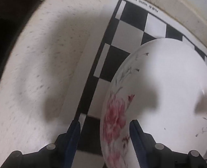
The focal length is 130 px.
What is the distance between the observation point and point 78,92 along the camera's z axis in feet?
0.453

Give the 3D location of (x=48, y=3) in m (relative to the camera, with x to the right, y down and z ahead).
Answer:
(-0.080, -0.120, 0.142)

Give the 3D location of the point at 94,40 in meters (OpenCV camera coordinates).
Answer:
(-0.011, -0.055, 0.149)

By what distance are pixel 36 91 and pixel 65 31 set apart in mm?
83

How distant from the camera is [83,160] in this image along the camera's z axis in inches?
5.06

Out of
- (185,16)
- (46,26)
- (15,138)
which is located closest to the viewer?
(15,138)

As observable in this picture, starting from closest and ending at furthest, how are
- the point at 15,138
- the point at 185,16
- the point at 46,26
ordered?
the point at 15,138 < the point at 46,26 < the point at 185,16

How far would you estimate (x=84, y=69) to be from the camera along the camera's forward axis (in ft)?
0.468

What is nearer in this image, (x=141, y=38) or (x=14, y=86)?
(x=14, y=86)

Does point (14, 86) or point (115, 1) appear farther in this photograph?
point (115, 1)

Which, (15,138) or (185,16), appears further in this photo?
(185,16)

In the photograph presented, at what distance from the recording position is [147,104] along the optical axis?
0.465ft

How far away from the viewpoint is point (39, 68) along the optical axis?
13.2 cm

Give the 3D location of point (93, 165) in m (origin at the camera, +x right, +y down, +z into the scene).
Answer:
(-0.012, 0.100, 0.130)

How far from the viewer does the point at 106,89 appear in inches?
5.69

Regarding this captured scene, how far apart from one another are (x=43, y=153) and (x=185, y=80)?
19.2 cm

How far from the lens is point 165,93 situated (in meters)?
0.149

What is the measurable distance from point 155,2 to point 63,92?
0.211m

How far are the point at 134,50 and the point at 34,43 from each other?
0.128 meters

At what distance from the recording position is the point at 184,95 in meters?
0.155

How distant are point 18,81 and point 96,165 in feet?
0.461

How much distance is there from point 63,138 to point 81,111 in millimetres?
55

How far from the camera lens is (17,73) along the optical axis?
0.125 m
